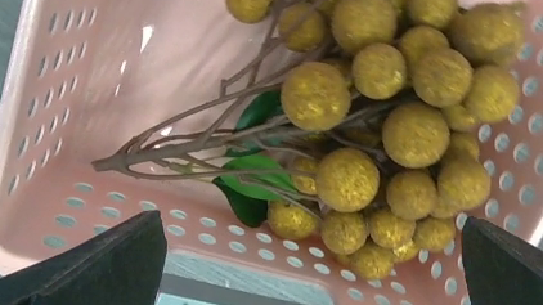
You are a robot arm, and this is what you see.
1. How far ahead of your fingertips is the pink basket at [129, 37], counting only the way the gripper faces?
approx. 110 mm
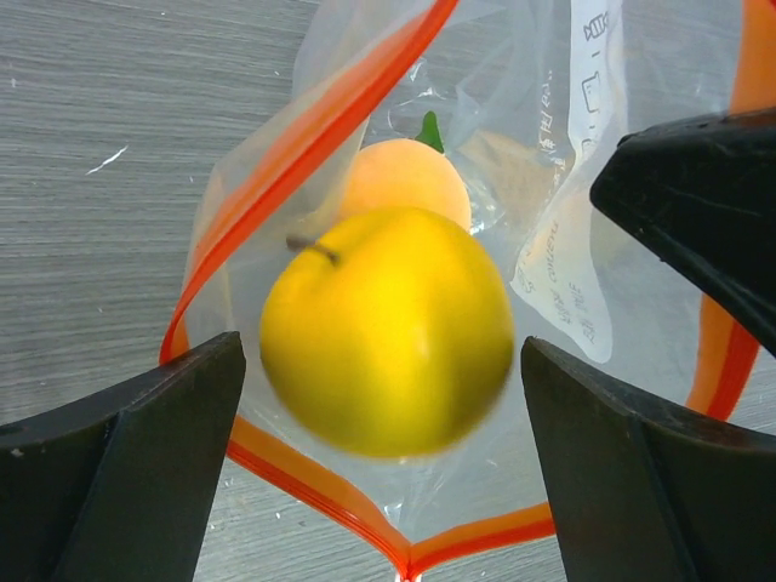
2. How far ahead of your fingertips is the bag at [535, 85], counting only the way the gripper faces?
approx. 281 mm
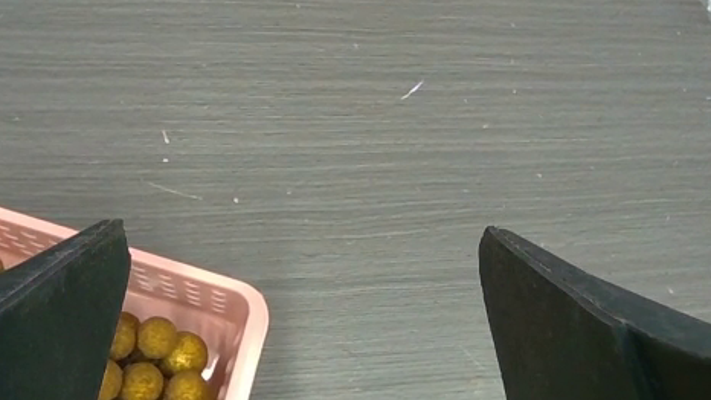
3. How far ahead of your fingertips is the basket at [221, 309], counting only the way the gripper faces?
approx. 76 mm
